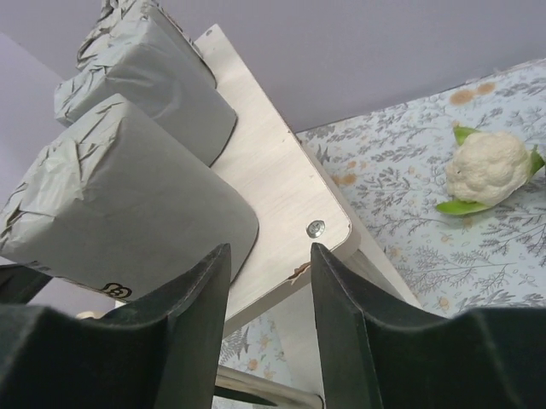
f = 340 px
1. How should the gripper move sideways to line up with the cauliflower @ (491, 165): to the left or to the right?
right
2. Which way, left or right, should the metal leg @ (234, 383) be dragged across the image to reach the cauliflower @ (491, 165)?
right
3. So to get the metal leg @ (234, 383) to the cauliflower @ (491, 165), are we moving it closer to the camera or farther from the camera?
farther
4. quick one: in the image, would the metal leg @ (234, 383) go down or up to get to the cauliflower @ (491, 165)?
up
